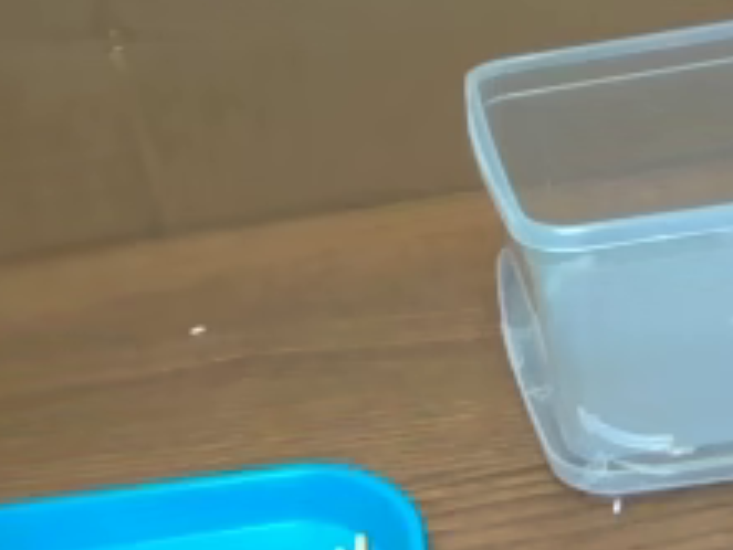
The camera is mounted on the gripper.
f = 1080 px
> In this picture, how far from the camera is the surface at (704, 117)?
~486 millimetres
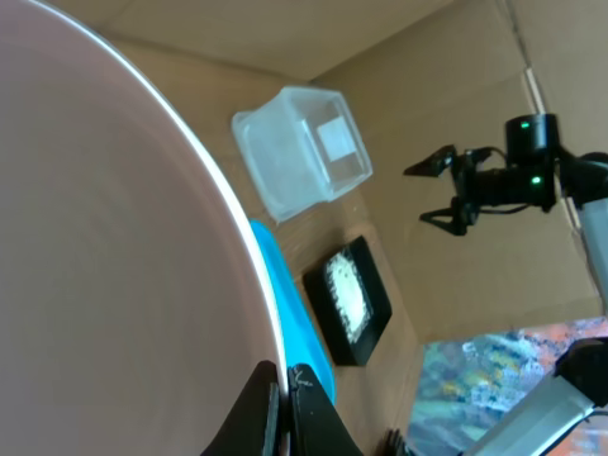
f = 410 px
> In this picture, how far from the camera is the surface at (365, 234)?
~1049 millimetres
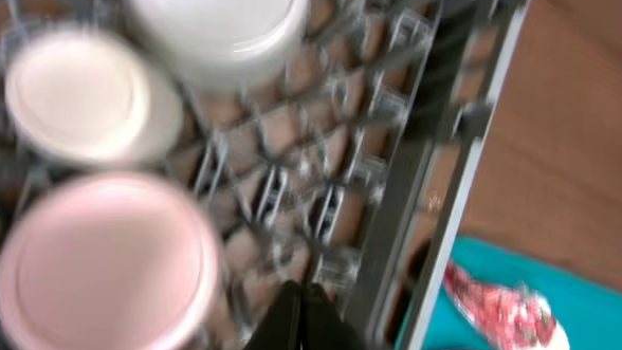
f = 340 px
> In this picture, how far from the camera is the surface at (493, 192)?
~370 millimetres
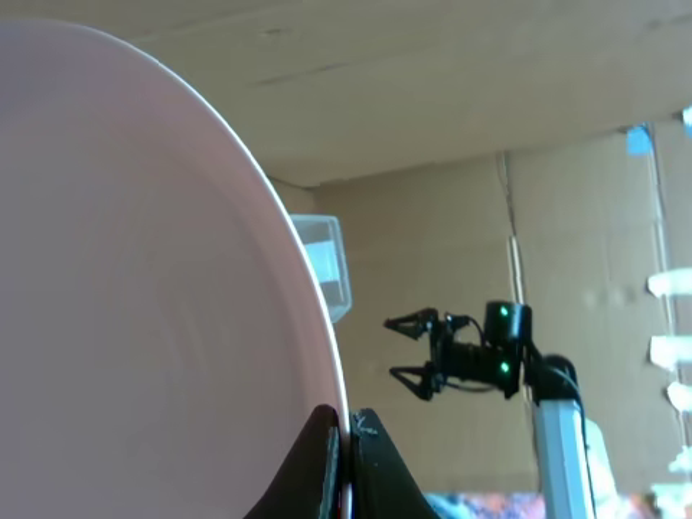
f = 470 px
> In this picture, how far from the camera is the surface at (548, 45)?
~429 millimetres
